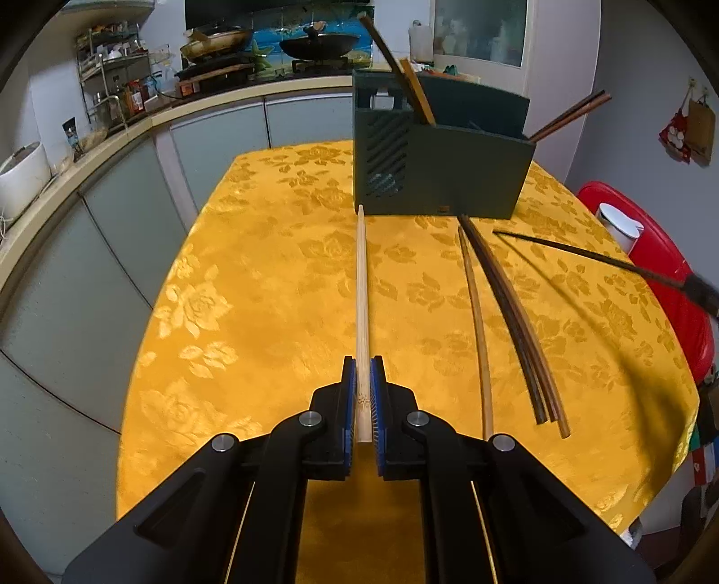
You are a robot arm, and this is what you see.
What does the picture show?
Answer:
A gripper holds a light wooden chopstick over a table with a yellow floral cloth, with more chopsticks and a dark green holder in a kitchen.
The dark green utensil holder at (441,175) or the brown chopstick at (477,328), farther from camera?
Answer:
The dark green utensil holder.
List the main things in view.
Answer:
Gripper, chopsticks, dark green holder, yellow tablecloth, red chair, pans, cabinets
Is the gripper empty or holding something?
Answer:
Holding something
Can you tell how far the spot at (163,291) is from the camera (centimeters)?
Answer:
24.0 cm.
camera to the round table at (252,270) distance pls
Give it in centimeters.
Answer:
25.7 cm.
